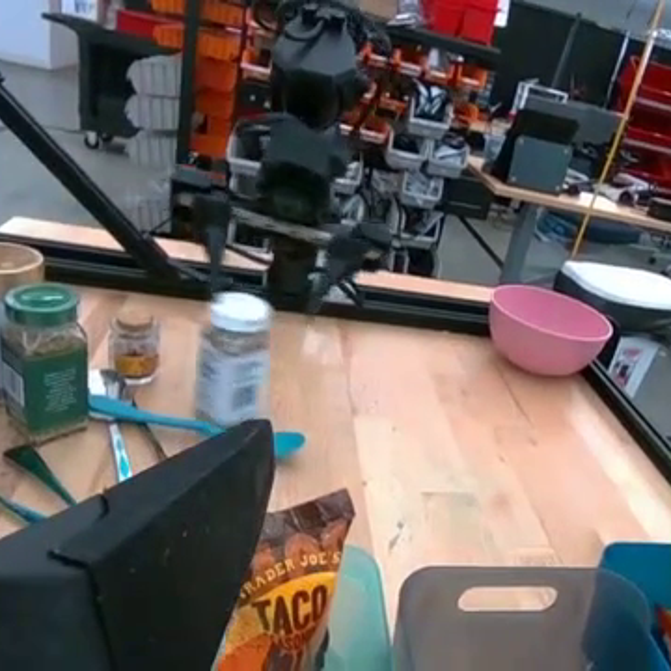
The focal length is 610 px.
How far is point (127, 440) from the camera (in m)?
0.459
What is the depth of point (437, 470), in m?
0.515
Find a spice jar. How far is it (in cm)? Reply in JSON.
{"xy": [235, 342], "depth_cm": 46.9}
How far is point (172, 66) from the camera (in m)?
2.402
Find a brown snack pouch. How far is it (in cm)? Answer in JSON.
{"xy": [276, 630], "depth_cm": 27.0}
